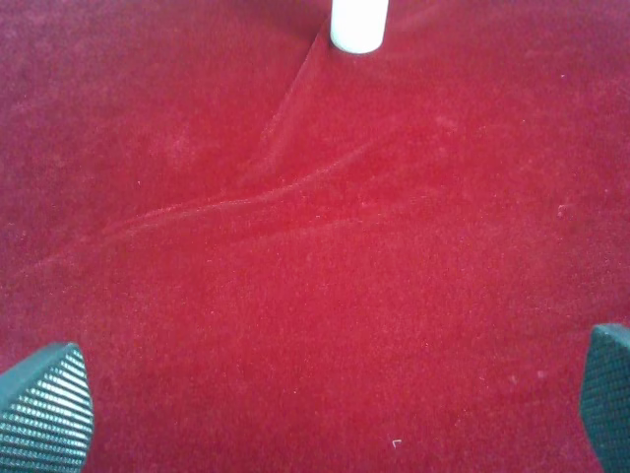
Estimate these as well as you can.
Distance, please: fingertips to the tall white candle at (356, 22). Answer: The tall white candle at (356, 22) sits 450 millimetres from the gripper's fingertips.
